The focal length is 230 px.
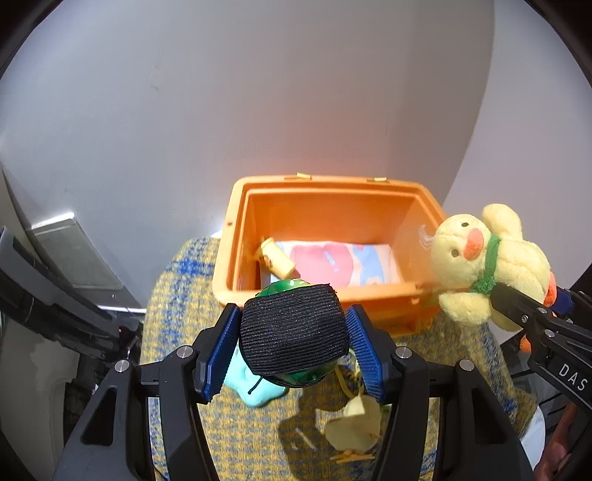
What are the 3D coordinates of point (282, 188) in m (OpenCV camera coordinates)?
(-0.014, -0.085, 0.318)

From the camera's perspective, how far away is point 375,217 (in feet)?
1.10

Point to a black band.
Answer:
(294, 333)

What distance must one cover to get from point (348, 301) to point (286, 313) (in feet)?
0.36

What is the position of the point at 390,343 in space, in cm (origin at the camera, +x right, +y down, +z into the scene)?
(3.7, 3.6, 7.5)

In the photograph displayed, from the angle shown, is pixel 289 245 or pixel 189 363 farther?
pixel 289 245

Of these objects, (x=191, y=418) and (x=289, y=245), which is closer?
(x=191, y=418)

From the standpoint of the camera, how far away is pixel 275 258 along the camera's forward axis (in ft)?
1.05

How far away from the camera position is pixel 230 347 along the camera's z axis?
0.09 metres

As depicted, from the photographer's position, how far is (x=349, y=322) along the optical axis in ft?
0.33

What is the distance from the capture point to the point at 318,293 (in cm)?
10.7

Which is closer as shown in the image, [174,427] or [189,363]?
[174,427]

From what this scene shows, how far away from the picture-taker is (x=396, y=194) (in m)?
0.30

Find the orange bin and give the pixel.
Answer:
[241,222]

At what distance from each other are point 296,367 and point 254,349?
2.1 centimetres

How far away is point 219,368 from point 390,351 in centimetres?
6.2

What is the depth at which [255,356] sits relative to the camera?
0.09 m

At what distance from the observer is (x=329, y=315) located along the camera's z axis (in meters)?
0.10

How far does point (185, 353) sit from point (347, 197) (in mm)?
295
